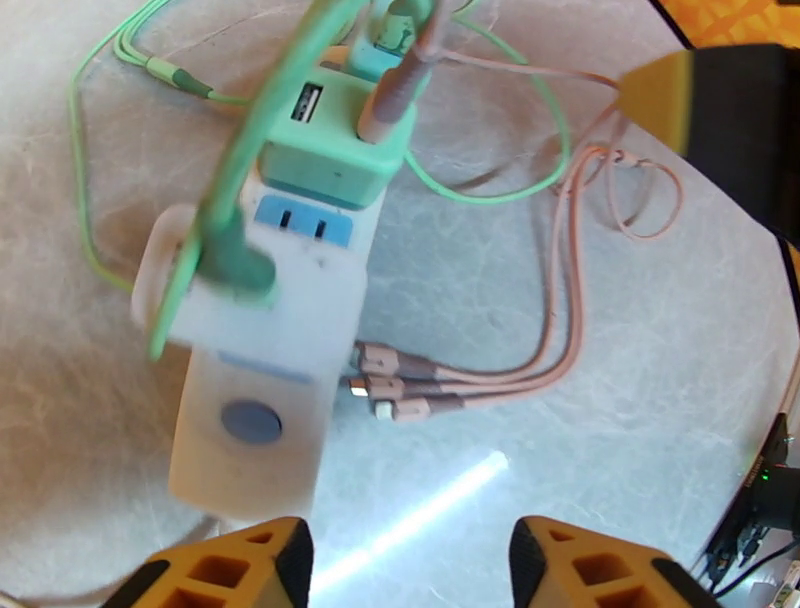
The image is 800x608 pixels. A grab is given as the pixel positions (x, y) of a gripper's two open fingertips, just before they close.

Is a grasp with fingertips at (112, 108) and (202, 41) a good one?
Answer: Yes

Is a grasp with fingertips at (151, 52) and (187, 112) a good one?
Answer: No

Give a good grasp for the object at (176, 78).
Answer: [[137, 97], [180, 56]]

